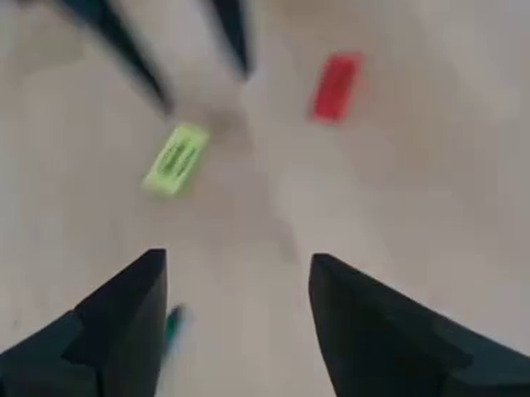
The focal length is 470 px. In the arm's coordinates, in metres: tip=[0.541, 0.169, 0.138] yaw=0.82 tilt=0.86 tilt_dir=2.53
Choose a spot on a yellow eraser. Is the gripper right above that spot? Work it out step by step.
Yellow eraser: at (175, 157)
Where the gripper would land: (264, 366)
Error right in the image: about -0.047 m
Error up in the image: about 0.122 m
Image right, in the arm's axes = (cos(yaw), sin(yaw)) = (cos(0.82), sin(0.82)) = (0.682, 0.731)
Image up, in the arm's axes = (-sin(yaw), cos(yaw)) = (-0.731, 0.682)
Move = error right * image right + error up * image up = -0.047 * (0.682, 0.731) + 0.122 * (-0.731, 0.682) = (-0.121, 0.049) m
Target = tip + move = (0.541, 0.169) + (-0.121, 0.049) = (0.420, 0.218) m
Length of the move = sqrt((-0.121)^2 + 0.049^2) = 0.131 m
Lined up (within 0.02 m)? 0.131 >= 0.02, so no
